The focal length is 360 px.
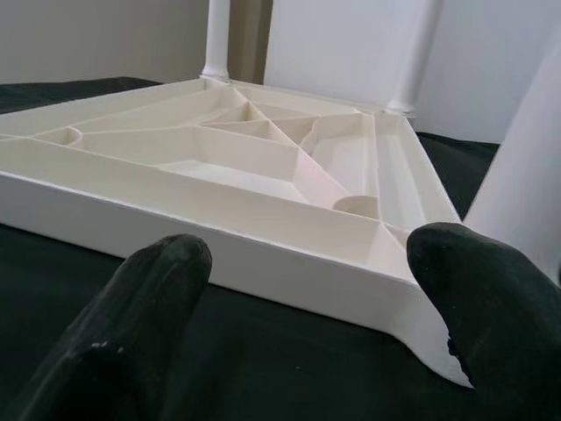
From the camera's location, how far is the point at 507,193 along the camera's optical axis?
129 millimetres

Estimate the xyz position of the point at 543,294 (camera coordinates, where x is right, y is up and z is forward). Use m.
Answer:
(0.046, -0.016, 0.062)

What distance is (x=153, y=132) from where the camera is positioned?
0.30 meters

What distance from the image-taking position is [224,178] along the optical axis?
0.990 ft

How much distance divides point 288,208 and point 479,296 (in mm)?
140

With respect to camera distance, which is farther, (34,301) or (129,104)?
(129,104)

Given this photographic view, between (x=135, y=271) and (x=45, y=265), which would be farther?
(x=45, y=265)

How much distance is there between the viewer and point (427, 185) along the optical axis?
0.28 meters

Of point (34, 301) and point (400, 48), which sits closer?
point (34, 301)

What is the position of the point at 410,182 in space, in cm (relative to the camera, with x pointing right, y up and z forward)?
(11.5, 1.8, 31.4)

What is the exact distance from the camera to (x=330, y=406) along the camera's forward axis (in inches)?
5.05

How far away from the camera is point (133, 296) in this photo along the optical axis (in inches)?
2.54

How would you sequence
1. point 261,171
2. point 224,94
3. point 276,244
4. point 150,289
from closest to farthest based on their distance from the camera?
point 150,289, point 276,244, point 261,171, point 224,94

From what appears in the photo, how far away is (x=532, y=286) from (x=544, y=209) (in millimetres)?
77

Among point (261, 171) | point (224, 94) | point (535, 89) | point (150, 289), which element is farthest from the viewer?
point (224, 94)

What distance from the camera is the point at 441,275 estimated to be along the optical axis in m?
0.09

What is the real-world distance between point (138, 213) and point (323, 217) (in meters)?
0.10

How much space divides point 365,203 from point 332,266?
7.1 cm

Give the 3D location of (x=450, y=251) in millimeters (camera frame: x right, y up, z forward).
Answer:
(39, -11, 82)

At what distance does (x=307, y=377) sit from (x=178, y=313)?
0.269ft

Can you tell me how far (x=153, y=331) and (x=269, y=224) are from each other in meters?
0.15

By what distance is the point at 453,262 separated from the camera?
8.1 centimetres

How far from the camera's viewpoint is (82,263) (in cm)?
17.9
